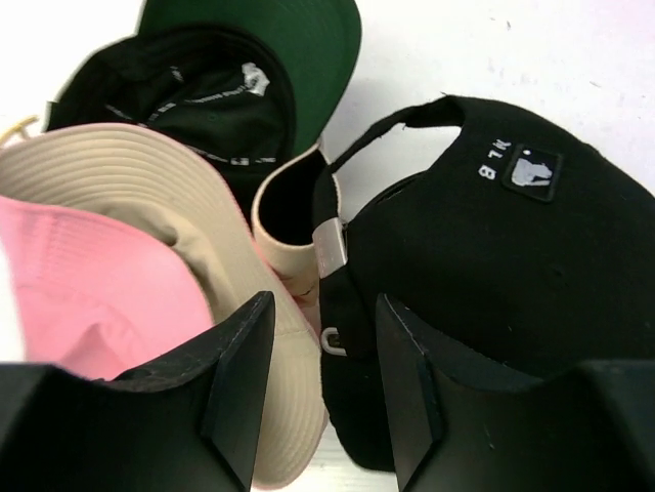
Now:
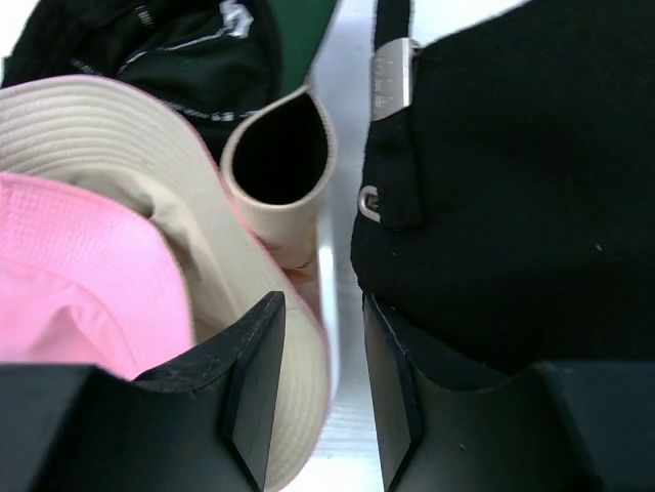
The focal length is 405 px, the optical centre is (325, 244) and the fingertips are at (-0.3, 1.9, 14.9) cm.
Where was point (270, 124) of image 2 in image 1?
[289, 176]
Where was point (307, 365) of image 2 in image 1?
[309, 380]
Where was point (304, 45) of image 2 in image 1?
[316, 111]
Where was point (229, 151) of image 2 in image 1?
[257, 200]
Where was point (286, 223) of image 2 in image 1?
[299, 260]
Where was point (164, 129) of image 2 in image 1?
[193, 173]
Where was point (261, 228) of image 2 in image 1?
[278, 262]
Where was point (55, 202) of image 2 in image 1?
[93, 231]
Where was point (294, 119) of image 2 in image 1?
[306, 171]
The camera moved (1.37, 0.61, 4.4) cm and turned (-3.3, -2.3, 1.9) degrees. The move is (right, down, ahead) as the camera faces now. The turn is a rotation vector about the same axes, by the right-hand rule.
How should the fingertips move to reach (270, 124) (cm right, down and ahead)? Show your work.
Match in image 1: (289, 176)
Lens distortion: small
Corrected for the turn = (289, 176) rotated by (3.3, 2.3, -1.9) degrees = (302, 153)
Disparity in x = 302 - 270 = 32 px
Pixels from centre = 302 - 325 = -23 px
Depth = (focal length * move right - pixels from centre * move ahead) / disparity = (405 * 1.37 - (-23) * 4.4) / 32 = (554.85 - (-101.2)) / 32 = 656.05 / 32 = 20.5 cm
Right of the camera = (x - centre x) * depth / focal length = (270 - 325) * 20.5 / 405 = -2.8 cm
Down from the camera = (y - centre y) * depth / focal length = (124 - 244) * 20.5 / 405 = -6.1 cm
From the fingertips = (right, down, depth) - fingertips = (-2.8, -6.1, 20.5) - (-0.3, 1.9, 14.9) = (-2.5, -8.0, 5.6) cm
If I closed now, would that point be between the fingertips? no
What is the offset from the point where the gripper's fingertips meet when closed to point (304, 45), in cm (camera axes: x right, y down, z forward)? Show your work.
Match in image 1: (316, 111)
Lens distortion: small
Corrected for the turn = (316, 111) rotated by (3.3, 2.3, -1.9) degrees = (327, 85)
Disparity in y = 85 - 45 = 40 px
Pixels from centre = 85 - 244 = -159 px
Depth = (focal length * move down - pixels from centre * move ahead) / disparity = (405 * 0.61 - (-159) * 4.4) / 40 = (247.05 - (-699.6)) / 40 = 946.65 / 40 = 23.7 cm
Right of the camera: about -1.2 cm
Down from the camera: about -11.8 cm
From the fingertips = (right, down, depth) - fingertips = (-1.2, -11.8, 23.7) - (-0.3, 1.9, 14.9) = (-0.9, -13.7, 8.8) cm
If I closed now, would that point be between the fingertips? no
